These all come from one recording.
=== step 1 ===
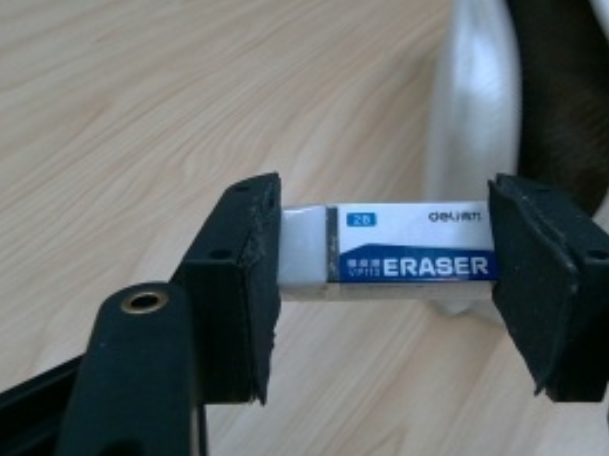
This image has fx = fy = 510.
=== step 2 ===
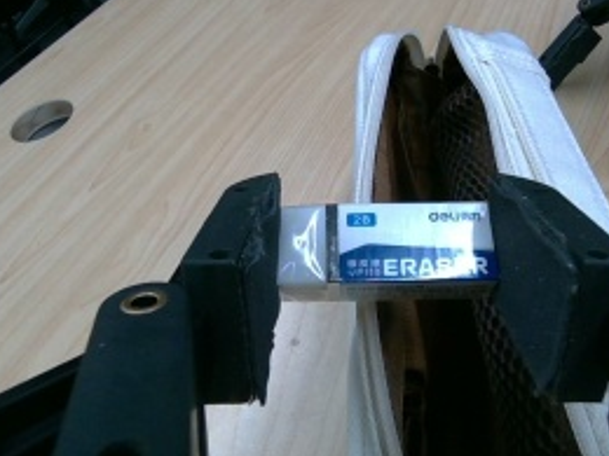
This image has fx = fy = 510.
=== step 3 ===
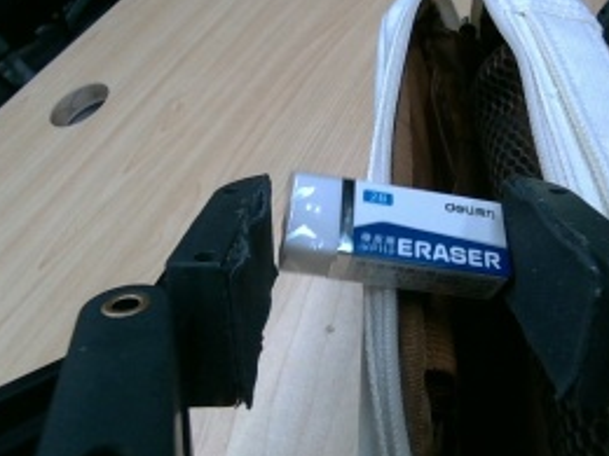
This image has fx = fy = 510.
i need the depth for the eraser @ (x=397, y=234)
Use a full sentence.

The z-distance from the camera to the eraser @ (x=397, y=234) is 97 mm.

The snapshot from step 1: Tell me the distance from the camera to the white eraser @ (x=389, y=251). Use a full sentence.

The white eraser @ (x=389, y=251) sits 99 mm from the camera.

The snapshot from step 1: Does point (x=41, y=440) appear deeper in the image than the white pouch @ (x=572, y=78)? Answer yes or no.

no

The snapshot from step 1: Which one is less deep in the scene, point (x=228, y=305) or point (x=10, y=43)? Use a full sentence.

Checking point (x=228, y=305) against point (x=10, y=43), the one with less depth is point (x=228, y=305).

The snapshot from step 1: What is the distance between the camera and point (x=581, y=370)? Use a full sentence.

Judging by eye, point (x=581, y=370) is 77 mm from the camera.

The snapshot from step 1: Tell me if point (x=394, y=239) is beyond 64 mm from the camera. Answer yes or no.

yes

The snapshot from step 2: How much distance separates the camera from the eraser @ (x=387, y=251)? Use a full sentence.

The eraser @ (x=387, y=251) is at a depth of 101 mm.

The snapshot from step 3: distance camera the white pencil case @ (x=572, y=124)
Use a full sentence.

The white pencil case @ (x=572, y=124) is at a depth of 129 mm.

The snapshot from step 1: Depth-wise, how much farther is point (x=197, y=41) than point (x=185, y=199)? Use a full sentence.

The distance from the camera to point (x=197, y=41) exceeds that to point (x=185, y=199) by 102 mm.

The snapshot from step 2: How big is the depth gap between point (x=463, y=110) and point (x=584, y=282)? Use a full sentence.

The depth gap between point (x=584, y=282) and the farther point (x=463, y=110) is 113 mm.

